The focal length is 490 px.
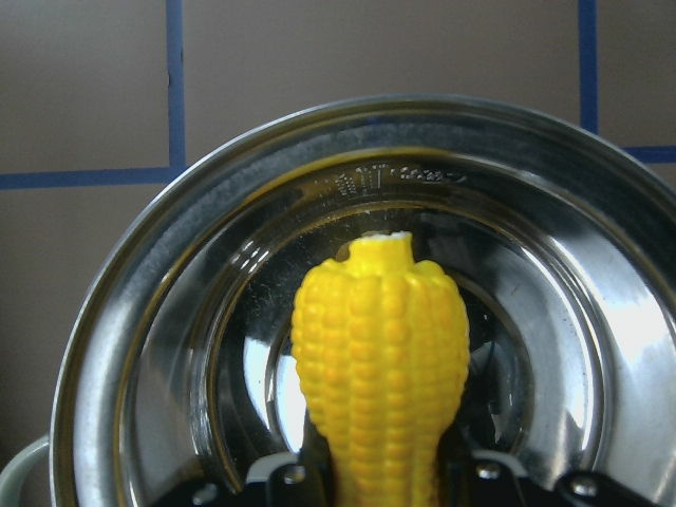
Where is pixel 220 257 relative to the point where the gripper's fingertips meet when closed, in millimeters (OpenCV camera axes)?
(-58, -57, 30)

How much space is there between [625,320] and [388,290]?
0.372ft

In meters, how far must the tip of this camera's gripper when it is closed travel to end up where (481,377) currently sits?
0.102

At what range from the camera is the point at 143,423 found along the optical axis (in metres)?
0.184

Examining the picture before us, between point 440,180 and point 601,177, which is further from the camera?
point 440,180

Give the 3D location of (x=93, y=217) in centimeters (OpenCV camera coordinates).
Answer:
(-15.1, -2.3, 30.2)

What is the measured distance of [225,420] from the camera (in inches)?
8.98

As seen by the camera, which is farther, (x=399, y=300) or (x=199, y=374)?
(x=199, y=374)

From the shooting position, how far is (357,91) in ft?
0.956

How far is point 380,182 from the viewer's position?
0.600 feet

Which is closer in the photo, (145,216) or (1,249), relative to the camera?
(145,216)

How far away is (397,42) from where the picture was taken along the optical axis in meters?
0.290

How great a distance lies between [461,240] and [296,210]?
0.258 ft

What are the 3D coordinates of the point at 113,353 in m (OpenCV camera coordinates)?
(-0.078, 0.034, 0.168)

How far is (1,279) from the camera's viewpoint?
30.5cm

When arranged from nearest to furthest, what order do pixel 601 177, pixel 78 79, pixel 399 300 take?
pixel 399 300 → pixel 601 177 → pixel 78 79

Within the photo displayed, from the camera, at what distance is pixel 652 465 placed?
0.598ft

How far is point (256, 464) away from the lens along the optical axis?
119 mm

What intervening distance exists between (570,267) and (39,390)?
1.015 feet

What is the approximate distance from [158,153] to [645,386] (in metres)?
0.277

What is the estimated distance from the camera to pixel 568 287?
0.688 ft

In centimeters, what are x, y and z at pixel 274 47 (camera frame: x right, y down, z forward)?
(-3.9, -12.5, 29.5)

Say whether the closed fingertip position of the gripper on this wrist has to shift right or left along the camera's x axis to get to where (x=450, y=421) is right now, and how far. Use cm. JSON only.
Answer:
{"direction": "right", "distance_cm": 1.9}

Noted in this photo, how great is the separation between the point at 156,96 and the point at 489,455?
274 mm

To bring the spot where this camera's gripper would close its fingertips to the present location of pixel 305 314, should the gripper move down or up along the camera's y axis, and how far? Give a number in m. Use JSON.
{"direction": "up", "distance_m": 0.041}

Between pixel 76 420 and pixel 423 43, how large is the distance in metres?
0.259

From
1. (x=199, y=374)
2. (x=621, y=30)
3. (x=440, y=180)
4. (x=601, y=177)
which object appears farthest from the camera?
(x=621, y=30)
